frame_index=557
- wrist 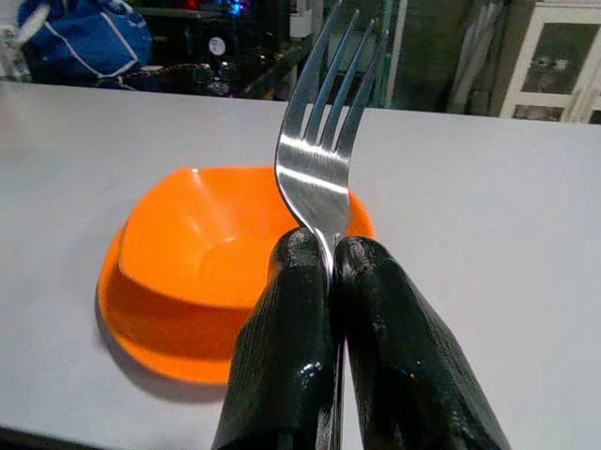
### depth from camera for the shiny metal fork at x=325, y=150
12.4 cm

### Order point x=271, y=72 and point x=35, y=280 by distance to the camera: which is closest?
Point x=35, y=280

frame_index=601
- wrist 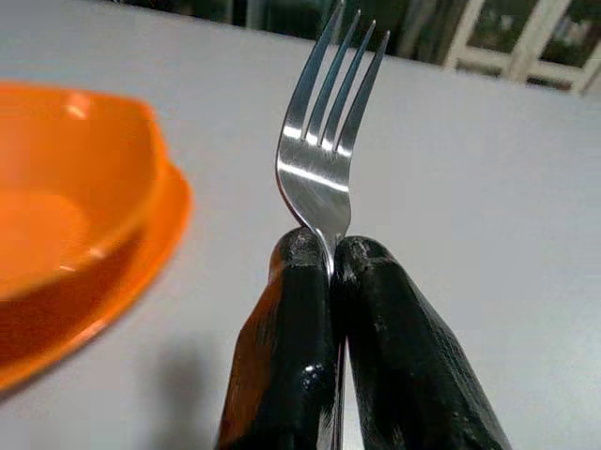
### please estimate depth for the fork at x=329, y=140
12.5 cm

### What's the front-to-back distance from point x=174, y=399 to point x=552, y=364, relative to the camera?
3.9 cm

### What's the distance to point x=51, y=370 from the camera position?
15.0 cm

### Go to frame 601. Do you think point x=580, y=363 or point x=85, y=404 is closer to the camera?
Point x=85, y=404

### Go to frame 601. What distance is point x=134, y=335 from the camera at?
16.7 cm

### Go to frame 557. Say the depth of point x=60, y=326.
25.4 cm

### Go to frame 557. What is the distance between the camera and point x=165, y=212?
29.4 cm

